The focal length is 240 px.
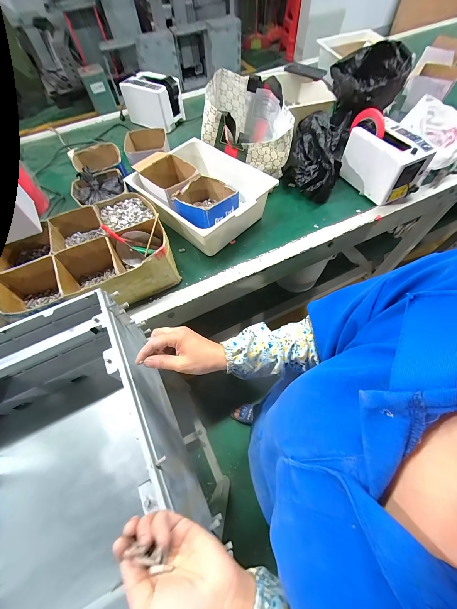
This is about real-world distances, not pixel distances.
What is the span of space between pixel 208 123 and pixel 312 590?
95.8 centimetres

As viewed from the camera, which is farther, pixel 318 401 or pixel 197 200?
pixel 197 200

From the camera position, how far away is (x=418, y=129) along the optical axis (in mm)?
779

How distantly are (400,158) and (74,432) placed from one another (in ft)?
3.486

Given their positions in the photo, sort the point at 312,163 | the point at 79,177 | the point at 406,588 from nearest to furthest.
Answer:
1. the point at 406,588
2. the point at 79,177
3. the point at 312,163

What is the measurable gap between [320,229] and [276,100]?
1.367 ft

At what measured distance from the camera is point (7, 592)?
0.395 m

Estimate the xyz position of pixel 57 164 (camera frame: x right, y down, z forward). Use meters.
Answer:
(-0.692, -0.566, 0.971)

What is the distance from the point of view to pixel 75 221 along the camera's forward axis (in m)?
0.672

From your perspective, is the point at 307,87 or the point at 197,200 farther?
the point at 307,87

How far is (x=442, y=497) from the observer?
0.444 ft

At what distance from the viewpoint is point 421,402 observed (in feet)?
0.462

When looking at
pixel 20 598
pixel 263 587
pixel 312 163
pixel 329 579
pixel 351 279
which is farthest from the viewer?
pixel 351 279

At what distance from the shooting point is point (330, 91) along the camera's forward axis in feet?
2.953

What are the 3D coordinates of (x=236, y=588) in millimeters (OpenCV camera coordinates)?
(6, 231, 195)

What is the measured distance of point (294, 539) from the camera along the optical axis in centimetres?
19.3

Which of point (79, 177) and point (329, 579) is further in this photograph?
point (79, 177)

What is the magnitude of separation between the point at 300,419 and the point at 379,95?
1.036m

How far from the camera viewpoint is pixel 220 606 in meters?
0.185

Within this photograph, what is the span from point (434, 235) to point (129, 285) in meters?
1.855

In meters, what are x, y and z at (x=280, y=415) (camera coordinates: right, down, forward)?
(0.058, 0.123, 0.267)

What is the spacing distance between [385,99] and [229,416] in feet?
4.593

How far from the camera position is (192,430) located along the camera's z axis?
3.630 ft
